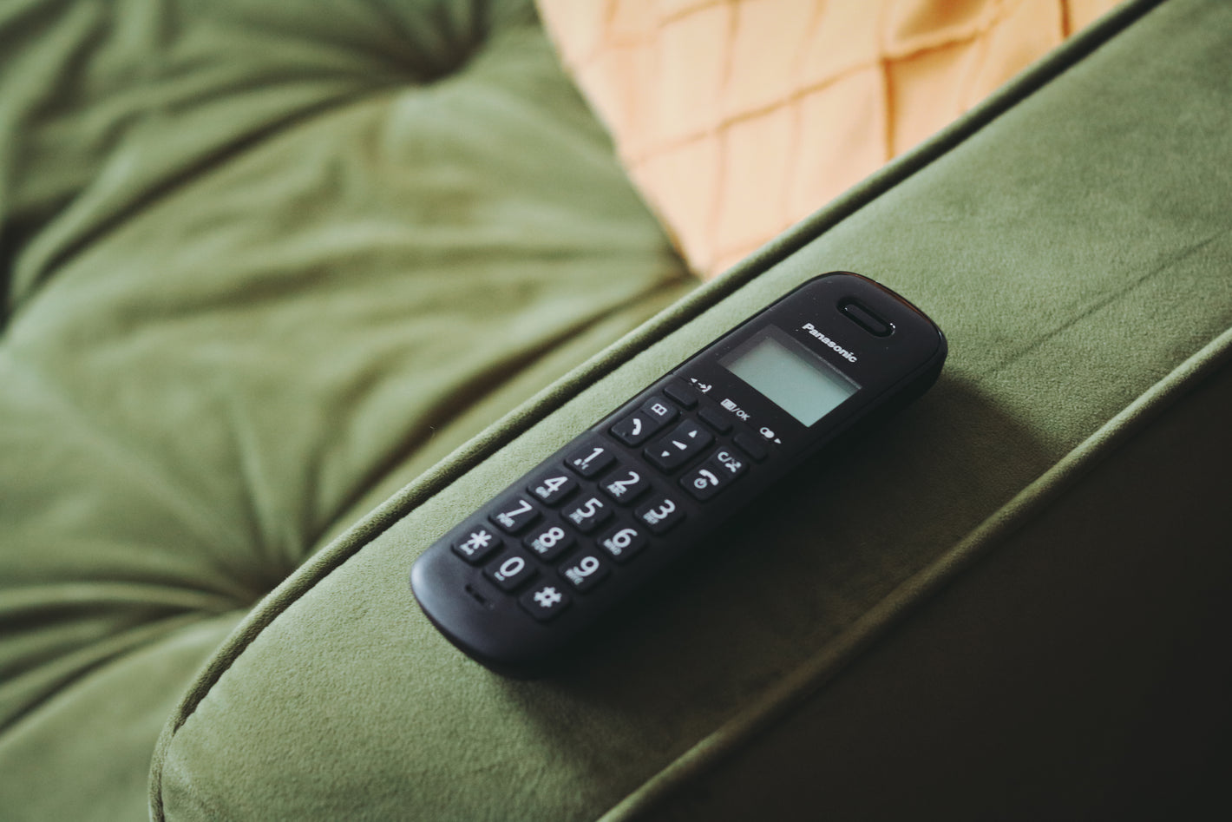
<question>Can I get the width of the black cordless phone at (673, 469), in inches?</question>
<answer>I'd put it at 1.5 in.</answer>
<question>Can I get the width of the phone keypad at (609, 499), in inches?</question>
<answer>I'd put it at 1.2 in.</answer>
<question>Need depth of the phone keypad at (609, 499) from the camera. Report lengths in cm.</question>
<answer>Its depth is about 28.6 cm.</answer>
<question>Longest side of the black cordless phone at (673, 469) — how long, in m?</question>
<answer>I'd guess 0.144 m.</answer>
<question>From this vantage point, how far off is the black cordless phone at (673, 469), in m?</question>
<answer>The black cordless phone at (673, 469) sits about 0.289 m away.</answer>
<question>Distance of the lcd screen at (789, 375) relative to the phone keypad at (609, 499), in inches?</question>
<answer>About 2.3 in apart.</answer>
